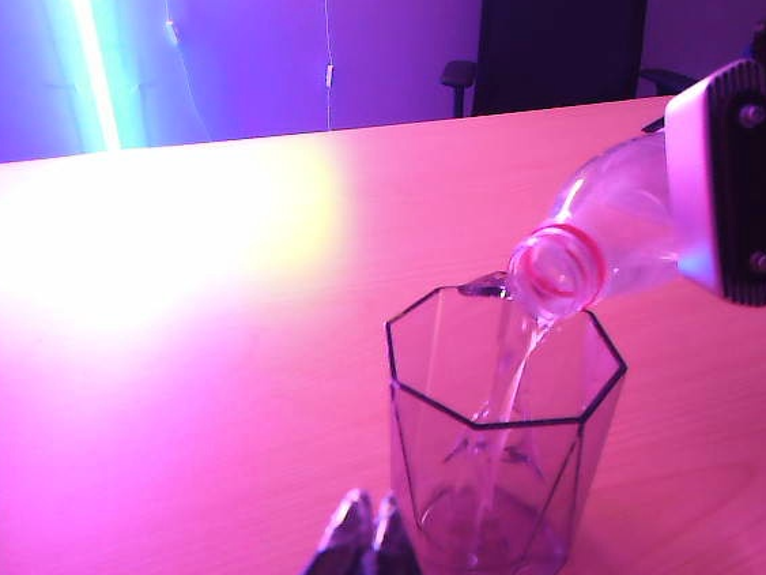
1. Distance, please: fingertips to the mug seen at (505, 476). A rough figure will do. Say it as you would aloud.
one hundred two millimetres
